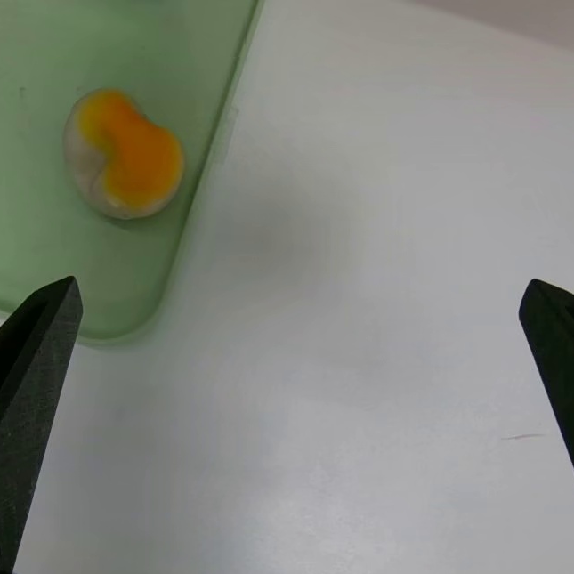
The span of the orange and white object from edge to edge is 5.8 centimeters.
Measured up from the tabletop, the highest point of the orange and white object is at 5.1 centimeters.
